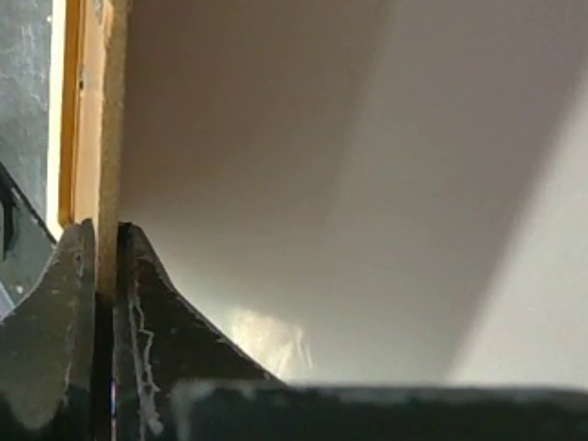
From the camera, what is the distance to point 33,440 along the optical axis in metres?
0.041

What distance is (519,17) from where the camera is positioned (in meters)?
0.228

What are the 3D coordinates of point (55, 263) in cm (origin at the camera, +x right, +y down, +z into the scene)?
(-3.6, 0.7, 11.6)

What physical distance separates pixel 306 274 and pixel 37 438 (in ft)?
0.955

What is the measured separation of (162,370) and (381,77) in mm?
204

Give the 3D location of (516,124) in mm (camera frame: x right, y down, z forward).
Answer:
(60, -28, 239)

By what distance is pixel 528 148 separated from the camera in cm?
23.9

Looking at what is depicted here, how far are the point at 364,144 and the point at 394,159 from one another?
13mm

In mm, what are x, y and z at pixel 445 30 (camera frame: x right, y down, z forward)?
(44, -57, 246)

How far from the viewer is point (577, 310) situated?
0.801 ft

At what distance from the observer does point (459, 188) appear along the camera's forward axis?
10.29 inches

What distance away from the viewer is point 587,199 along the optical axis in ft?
0.757

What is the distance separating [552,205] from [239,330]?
0.183m

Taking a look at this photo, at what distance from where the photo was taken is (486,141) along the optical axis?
248 millimetres

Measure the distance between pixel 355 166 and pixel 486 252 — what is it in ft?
0.182

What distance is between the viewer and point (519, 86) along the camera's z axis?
235 mm

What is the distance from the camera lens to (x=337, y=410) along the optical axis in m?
0.035
